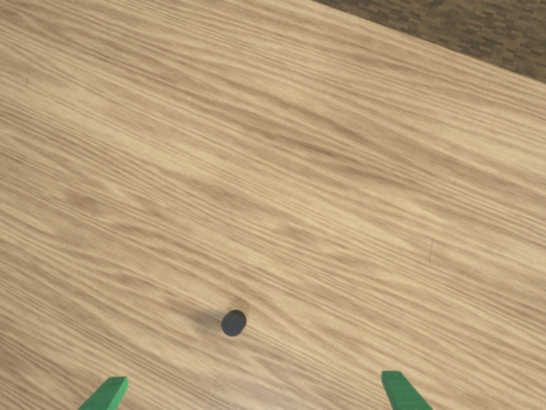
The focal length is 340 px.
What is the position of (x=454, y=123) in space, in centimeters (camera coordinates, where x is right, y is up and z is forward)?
(12.4, 5.6, 23.3)

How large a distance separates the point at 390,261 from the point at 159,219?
0.542 feet

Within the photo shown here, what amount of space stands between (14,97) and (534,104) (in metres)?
0.384

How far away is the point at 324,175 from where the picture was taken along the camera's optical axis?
239mm

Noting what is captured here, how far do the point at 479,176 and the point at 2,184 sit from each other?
1.148 feet

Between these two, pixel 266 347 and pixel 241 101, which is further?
pixel 241 101

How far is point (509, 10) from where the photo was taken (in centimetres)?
87.1

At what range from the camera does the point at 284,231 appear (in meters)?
0.238

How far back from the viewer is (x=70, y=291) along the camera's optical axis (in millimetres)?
249

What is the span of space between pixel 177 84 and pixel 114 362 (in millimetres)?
207

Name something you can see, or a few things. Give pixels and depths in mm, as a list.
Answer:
- cap (234, 323): 223 mm

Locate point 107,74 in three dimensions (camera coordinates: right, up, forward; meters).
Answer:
(-0.128, 0.101, 0.264)

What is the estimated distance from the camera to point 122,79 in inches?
10.34

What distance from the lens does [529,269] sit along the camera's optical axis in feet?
0.719

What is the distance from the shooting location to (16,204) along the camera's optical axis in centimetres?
26.1

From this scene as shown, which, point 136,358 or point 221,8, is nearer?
point 136,358

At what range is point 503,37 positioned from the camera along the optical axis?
86.6 centimetres

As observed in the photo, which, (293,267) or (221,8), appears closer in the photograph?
(293,267)
